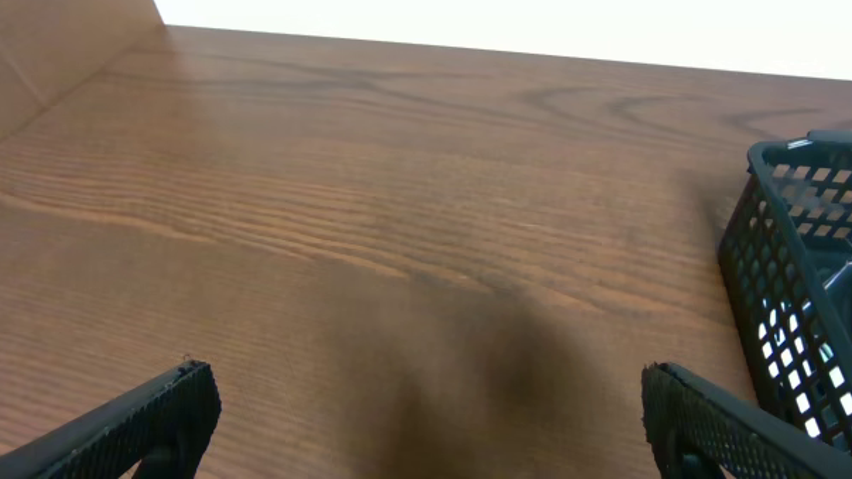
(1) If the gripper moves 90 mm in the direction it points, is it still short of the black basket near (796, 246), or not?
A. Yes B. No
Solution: A. Yes
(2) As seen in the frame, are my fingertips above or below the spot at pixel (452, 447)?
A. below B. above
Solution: B. above
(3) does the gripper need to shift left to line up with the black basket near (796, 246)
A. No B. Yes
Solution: A. No
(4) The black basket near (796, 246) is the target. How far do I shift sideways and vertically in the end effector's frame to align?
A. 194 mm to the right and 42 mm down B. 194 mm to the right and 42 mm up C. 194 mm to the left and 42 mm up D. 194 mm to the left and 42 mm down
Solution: A. 194 mm to the right and 42 mm down
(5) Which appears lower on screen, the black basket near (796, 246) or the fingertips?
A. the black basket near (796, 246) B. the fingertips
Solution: B. the fingertips
